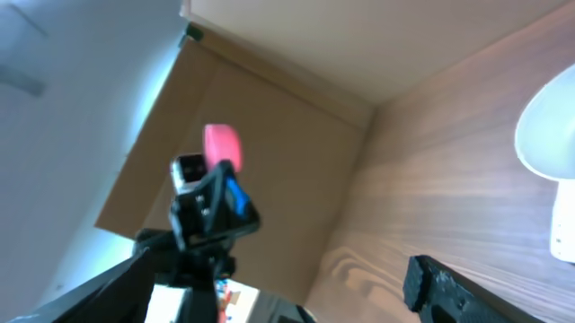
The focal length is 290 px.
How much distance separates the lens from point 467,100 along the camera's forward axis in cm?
66.7

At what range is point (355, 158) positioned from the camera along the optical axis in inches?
43.24

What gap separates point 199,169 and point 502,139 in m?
0.542

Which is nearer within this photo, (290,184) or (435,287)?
(435,287)

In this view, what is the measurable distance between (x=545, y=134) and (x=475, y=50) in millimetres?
413

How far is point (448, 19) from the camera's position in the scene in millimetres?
661

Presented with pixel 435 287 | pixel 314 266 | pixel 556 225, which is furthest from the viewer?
pixel 314 266

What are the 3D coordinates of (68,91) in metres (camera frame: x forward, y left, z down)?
(2.120, 1.586, -0.509)

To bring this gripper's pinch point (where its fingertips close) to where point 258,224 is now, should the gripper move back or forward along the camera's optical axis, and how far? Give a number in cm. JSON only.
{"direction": "forward", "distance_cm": 26.3}

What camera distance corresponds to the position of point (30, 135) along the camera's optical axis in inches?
80.92

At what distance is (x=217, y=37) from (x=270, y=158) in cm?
46.7

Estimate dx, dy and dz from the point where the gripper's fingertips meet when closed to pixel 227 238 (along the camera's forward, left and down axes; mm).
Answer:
(256, 68, 58)

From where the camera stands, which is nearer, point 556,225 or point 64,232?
point 556,225

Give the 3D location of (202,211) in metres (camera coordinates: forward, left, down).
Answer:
(0.334, 0.094, 0.058)

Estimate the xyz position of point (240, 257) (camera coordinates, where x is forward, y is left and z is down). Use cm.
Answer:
(98.0, 14.9, 32.4)

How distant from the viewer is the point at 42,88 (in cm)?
208.3

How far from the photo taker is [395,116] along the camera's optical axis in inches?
37.51

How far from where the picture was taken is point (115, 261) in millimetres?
2143

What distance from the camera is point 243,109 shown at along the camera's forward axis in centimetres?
102.6

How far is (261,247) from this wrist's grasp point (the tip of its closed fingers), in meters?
0.943

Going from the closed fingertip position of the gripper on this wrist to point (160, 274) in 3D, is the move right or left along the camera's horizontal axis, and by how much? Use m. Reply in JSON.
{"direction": "left", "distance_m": 0.162}

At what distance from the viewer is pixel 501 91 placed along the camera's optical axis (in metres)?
0.584

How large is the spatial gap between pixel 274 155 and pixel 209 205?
27.75 inches

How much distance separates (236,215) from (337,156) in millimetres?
801

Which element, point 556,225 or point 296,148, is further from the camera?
point 296,148

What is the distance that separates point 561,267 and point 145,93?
8.001 feet

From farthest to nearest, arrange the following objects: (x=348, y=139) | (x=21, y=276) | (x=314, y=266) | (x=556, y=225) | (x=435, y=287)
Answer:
(x=21, y=276) > (x=348, y=139) > (x=314, y=266) > (x=556, y=225) > (x=435, y=287)
